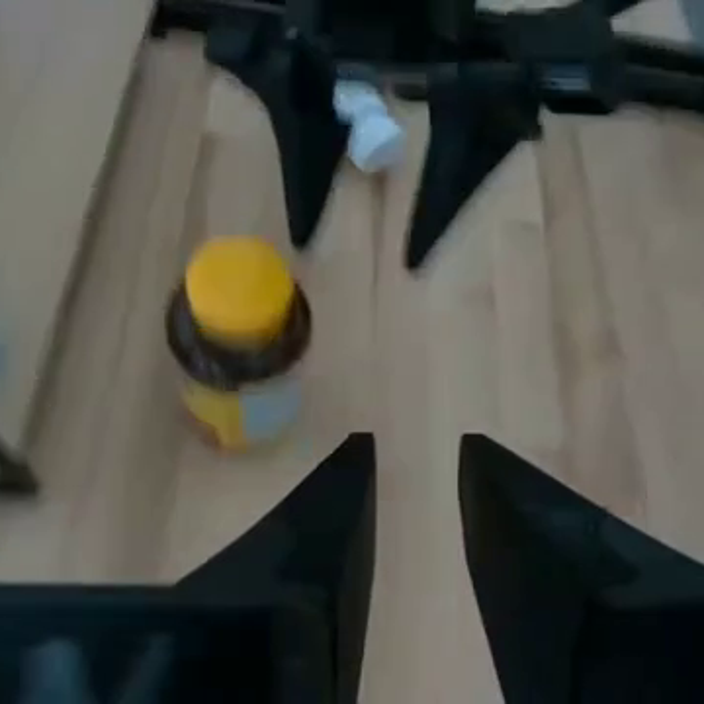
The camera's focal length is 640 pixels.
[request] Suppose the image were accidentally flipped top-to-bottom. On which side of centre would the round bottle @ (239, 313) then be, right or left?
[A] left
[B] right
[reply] A
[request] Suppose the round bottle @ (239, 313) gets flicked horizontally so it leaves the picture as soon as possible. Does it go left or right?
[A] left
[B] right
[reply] A
